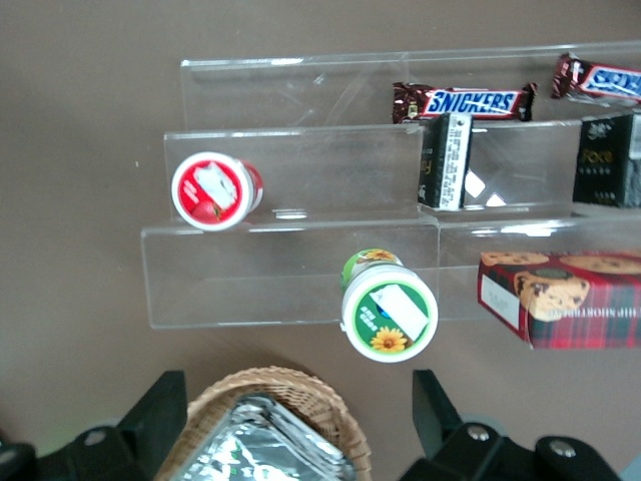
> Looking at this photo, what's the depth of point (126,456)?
8.8 centimetres
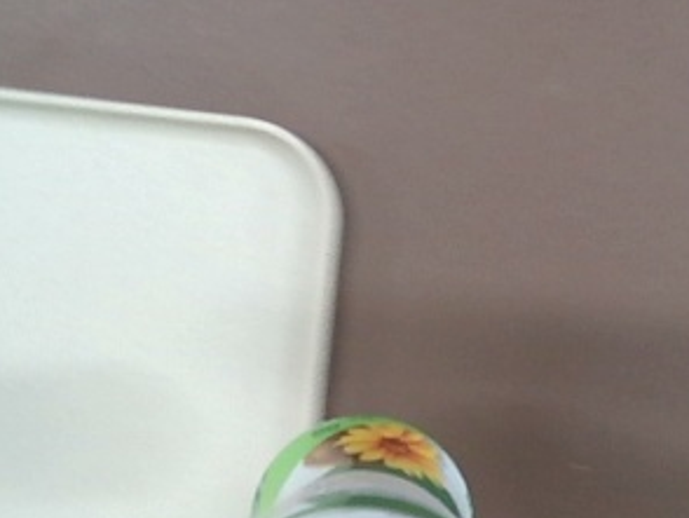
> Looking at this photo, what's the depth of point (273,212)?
33.6 centimetres
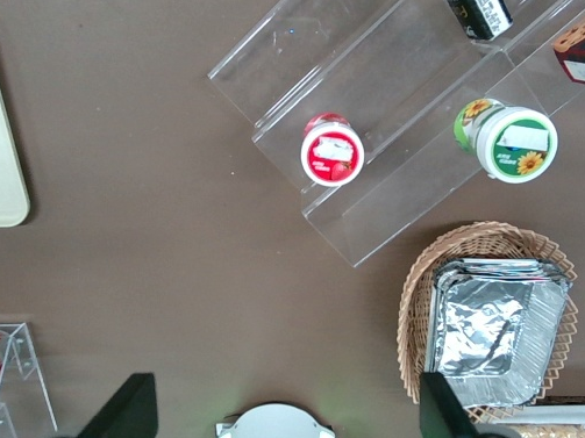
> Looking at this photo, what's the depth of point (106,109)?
55.1 centimetres
